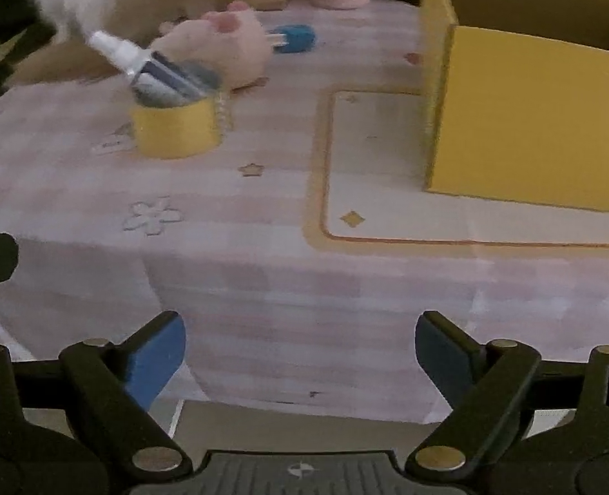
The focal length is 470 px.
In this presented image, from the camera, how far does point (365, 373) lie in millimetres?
332

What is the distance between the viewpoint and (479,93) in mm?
253

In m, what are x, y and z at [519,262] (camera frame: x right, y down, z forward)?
(0.128, 0.010, 0.269)

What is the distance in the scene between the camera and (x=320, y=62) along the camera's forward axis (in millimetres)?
459

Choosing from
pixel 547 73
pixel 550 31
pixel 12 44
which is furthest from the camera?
pixel 12 44

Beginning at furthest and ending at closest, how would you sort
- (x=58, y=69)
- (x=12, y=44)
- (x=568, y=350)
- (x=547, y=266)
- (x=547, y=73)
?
(x=12, y=44) > (x=58, y=69) > (x=568, y=350) > (x=547, y=266) > (x=547, y=73)

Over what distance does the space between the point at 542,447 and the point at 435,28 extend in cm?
30.4

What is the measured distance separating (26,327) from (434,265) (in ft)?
1.080

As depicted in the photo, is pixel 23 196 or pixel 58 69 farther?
pixel 58 69

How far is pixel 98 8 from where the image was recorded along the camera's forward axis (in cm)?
42.3

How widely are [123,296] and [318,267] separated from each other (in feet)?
0.449

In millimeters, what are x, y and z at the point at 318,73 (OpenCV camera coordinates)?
(13, -165, 440)

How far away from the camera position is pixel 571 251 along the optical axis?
27.3 cm

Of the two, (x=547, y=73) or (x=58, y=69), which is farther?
(x=58, y=69)

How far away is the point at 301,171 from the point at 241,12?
166mm

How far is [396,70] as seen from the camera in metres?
0.447

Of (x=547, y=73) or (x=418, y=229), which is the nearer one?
(x=547, y=73)

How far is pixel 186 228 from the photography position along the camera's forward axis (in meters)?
0.292

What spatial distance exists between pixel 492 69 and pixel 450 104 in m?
0.033

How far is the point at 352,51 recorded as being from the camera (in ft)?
1.571

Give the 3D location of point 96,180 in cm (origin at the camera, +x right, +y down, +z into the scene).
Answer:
(-15.2, -4.7, 32.9)

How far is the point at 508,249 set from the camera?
0.276 m

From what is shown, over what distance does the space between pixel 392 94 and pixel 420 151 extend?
0.091 m
